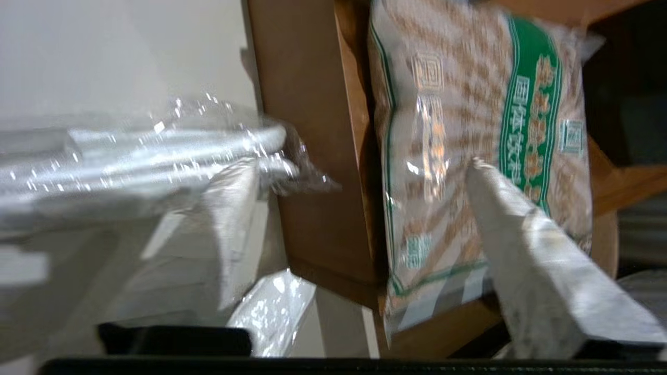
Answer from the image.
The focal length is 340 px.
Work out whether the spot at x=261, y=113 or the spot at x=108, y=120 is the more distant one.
The spot at x=261, y=113.
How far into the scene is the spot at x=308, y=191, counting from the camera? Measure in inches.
11.7 in.
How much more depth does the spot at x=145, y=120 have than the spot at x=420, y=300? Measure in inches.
2.8 in.
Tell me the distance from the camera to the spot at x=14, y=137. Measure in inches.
9.9 in.
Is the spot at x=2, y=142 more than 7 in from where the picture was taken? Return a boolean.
True
